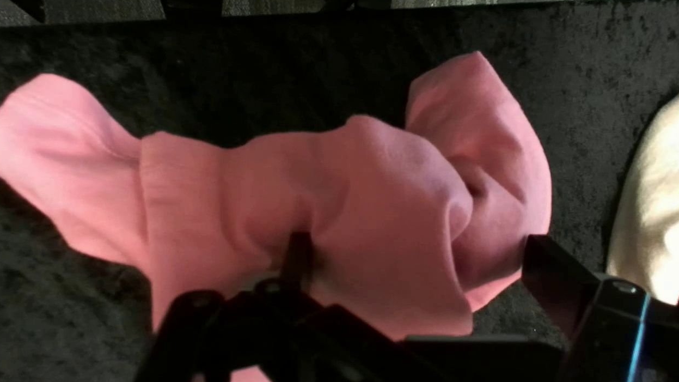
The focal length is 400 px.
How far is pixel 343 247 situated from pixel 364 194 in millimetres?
19

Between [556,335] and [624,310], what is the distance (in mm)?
190

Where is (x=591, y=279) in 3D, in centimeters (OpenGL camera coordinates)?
(7.8, -2.8, -12.3)

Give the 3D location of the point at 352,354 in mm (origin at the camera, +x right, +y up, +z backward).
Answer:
(3, -33, -82)

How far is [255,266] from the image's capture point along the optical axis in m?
0.146

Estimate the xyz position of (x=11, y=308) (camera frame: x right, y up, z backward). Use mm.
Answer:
(-137, -49, -168)

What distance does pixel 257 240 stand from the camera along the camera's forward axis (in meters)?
0.145

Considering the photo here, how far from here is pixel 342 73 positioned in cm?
19.8

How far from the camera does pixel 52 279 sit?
17.2cm

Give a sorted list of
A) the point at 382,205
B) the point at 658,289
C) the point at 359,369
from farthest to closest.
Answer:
the point at 658,289
the point at 382,205
the point at 359,369

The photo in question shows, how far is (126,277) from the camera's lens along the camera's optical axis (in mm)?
181

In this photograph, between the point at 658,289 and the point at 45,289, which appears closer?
the point at 45,289

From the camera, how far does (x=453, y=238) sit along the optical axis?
0.136 metres

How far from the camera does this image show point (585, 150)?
0.252 m

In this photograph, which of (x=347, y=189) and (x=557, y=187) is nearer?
(x=347, y=189)

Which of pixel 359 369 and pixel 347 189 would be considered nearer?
pixel 359 369

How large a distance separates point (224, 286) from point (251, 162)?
0.046 metres

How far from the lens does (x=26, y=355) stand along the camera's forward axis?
17.2 centimetres

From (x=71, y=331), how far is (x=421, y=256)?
0.514 ft

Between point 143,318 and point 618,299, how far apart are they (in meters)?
0.185

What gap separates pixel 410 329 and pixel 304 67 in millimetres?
128

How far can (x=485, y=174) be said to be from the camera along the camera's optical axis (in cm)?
14.9

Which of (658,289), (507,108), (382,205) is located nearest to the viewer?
(382,205)
